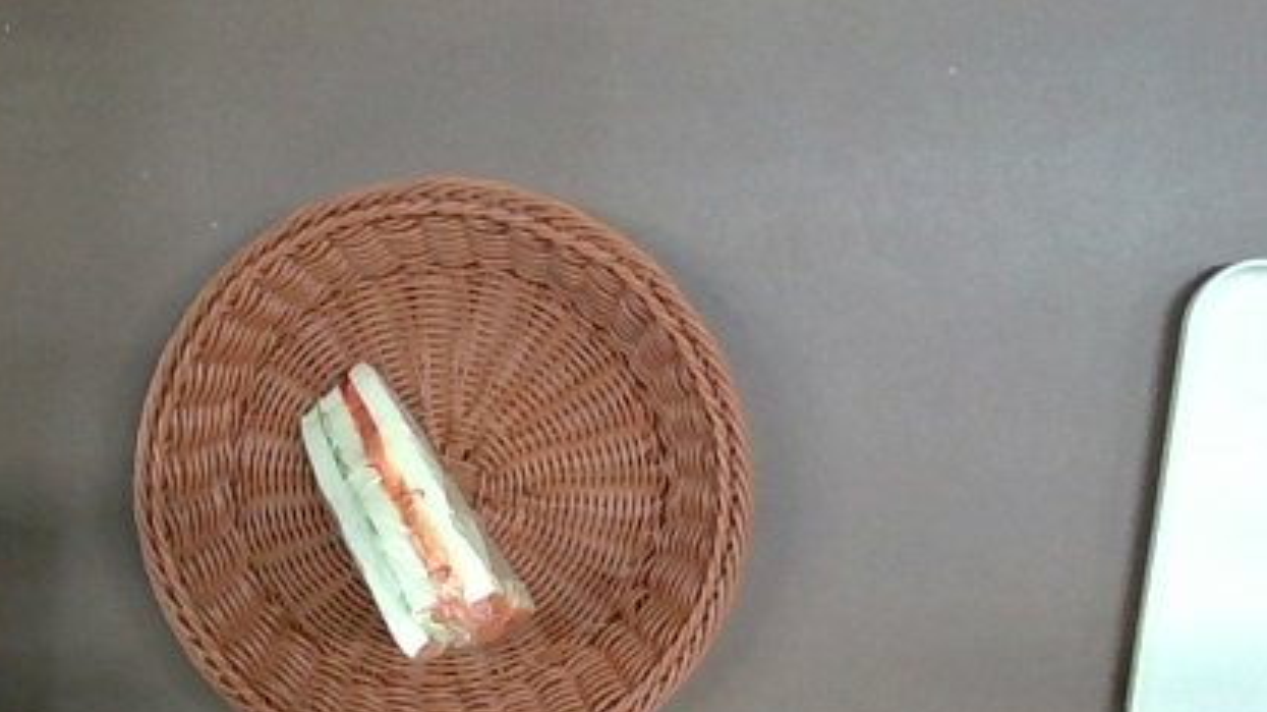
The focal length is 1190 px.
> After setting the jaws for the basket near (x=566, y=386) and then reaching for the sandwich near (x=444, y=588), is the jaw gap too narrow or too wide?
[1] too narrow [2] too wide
[2] too wide
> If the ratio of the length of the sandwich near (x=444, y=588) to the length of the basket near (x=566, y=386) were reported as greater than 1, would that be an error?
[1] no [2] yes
[2] yes
